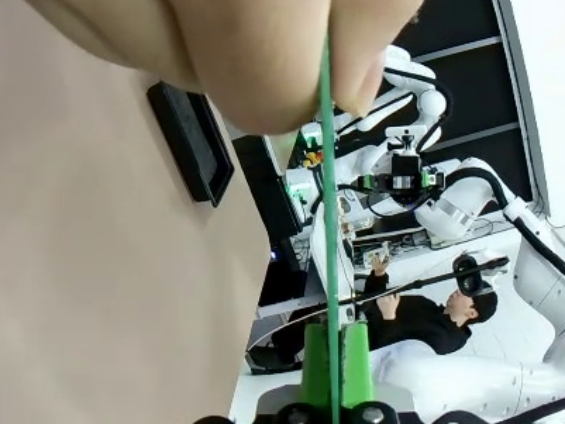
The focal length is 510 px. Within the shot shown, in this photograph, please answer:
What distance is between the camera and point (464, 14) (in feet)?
13.826

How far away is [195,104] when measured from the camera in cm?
74.3

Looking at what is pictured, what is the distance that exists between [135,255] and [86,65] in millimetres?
200

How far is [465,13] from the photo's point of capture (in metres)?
4.206

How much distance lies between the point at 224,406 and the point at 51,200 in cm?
32.9

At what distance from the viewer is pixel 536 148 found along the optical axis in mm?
4370

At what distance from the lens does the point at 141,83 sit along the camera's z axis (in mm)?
606

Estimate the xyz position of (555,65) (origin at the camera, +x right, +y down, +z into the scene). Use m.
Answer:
(2.433, -1.342, 3.997)

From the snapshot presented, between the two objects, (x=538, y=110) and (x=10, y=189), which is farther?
(x=538, y=110)

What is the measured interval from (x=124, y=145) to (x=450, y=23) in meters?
4.411

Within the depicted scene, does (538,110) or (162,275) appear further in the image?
(538,110)

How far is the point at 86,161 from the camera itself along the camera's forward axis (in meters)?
0.451

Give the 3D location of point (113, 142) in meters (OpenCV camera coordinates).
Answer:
(-0.177, -0.071, 0.508)

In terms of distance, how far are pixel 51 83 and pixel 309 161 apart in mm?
1680

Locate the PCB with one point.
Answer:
(330, 224)

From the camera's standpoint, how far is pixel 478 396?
761 millimetres

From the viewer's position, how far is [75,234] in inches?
16.04
